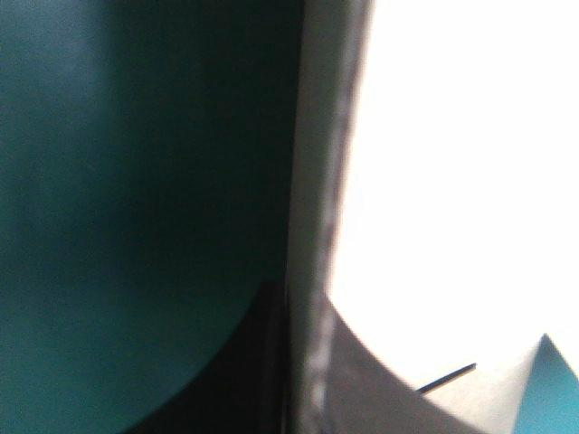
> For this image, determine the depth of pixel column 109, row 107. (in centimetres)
Approximately 11.7 centimetres.
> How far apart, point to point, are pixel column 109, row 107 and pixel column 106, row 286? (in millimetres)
Approximately 53 millimetres.
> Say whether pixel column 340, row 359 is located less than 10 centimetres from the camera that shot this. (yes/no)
Yes.
